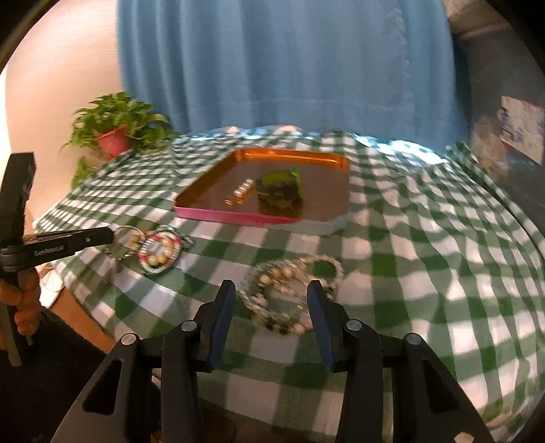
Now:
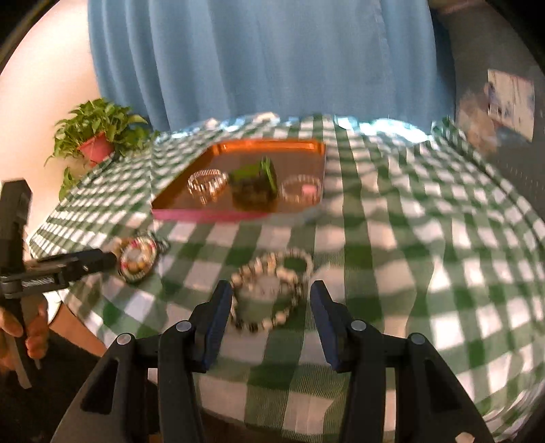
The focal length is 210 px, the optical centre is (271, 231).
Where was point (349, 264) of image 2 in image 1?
[376, 272]
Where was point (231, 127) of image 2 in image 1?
[252, 136]
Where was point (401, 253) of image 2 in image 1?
[422, 265]
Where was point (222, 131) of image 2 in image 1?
[244, 139]
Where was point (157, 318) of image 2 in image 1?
[178, 314]
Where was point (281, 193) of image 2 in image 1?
[308, 201]
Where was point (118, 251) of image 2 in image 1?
[136, 243]
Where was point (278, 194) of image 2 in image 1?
[304, 202]
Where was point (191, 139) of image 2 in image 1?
[212, 143]
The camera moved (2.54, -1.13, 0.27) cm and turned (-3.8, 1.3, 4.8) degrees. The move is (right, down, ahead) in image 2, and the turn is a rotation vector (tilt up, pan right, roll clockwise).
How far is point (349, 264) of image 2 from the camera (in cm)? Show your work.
In image 1: (376, 272)
Lens distortion: too large to triangulate
Depth by eye ≈ 17.5 cm
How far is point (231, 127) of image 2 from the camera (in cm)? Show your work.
In image 1: (252, 136)
Lens distortion: too large to triangulate
Depth by eye ≈ 59.7 cm
